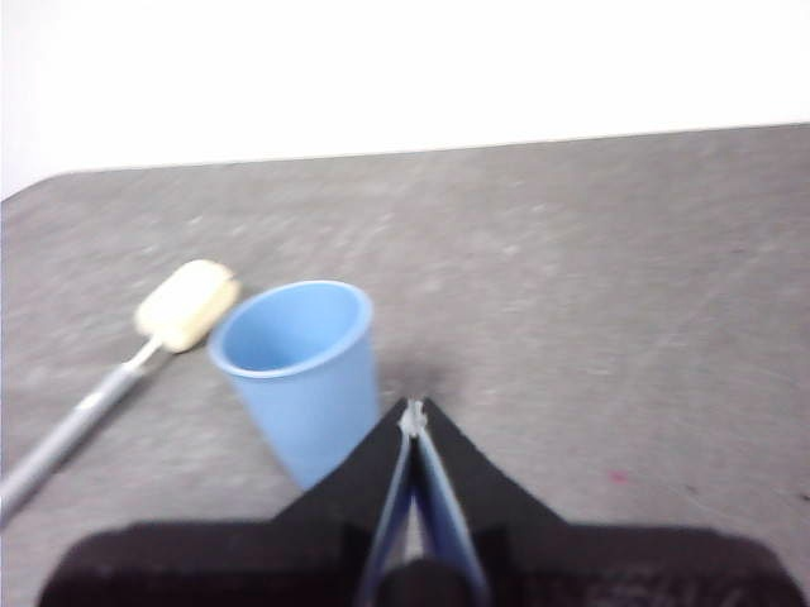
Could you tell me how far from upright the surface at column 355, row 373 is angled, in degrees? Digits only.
4
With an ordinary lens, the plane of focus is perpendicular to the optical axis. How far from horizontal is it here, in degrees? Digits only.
56
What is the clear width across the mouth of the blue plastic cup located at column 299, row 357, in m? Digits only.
0.076
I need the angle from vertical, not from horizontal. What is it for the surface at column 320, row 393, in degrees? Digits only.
5
